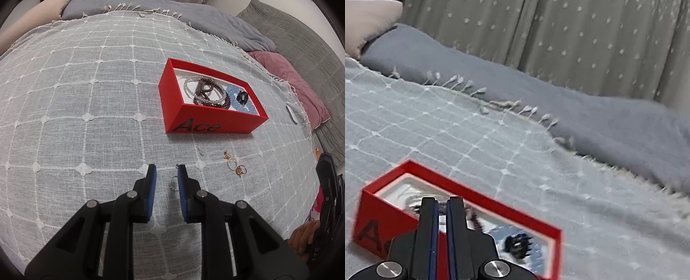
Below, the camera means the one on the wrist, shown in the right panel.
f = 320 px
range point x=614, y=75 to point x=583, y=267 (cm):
219
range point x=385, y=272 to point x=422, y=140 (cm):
47
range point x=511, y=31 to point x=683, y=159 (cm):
167
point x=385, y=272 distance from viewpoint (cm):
7
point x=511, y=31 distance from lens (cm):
230
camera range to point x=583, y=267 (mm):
362
